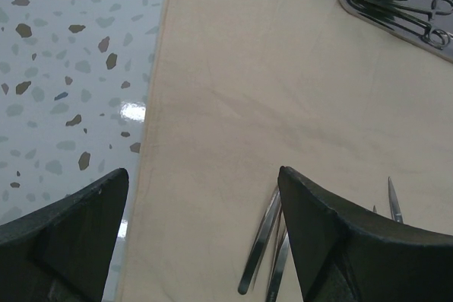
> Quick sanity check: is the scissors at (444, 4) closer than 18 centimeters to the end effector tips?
Nope.
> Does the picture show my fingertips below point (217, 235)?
Nope.
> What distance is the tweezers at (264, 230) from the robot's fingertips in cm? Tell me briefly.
Around 20.0 centimeters to the tweezers at (264, 230).
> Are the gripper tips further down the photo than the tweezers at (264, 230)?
Nope.
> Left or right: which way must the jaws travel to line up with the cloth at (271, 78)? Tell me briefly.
Right!
